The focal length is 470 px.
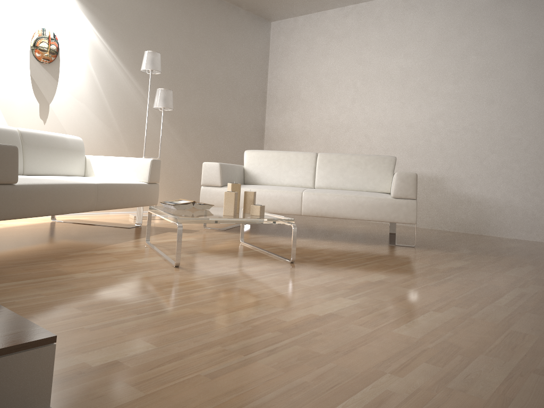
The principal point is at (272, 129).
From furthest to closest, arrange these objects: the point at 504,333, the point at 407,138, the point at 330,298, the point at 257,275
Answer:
the point at 407,138 > the point at 257,275 > the point at 330,298 > the point at 504,333

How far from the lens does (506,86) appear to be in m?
4.86

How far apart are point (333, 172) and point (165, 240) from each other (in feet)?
5.67

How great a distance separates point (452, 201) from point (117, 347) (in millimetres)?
4490

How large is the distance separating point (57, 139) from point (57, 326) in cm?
258

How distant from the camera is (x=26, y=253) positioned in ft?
8.32

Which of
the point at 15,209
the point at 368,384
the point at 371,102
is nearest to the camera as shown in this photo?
the point at 368,384

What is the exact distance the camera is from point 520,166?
4690 millimetres

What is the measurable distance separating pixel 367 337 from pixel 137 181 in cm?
264

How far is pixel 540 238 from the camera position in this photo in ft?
14.8

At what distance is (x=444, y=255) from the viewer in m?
3.28

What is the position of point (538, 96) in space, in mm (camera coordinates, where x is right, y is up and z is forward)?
(2670, 332, 4662)

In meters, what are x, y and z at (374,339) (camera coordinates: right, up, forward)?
(0.32, -0.66, 1.46)

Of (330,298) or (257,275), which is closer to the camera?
(330,298)

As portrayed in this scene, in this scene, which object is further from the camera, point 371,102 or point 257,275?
point 371,102

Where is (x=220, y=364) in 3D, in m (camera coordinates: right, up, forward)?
(-0.13, -0.61, 1.21)

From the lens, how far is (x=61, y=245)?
2845 millimetres

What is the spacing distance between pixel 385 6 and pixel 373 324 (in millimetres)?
4905

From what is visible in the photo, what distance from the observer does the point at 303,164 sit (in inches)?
174

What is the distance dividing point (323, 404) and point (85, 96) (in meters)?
4.30

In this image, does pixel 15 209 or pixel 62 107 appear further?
pixel 62 107

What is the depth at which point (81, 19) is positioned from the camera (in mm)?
4694

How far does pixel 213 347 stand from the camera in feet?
4.34
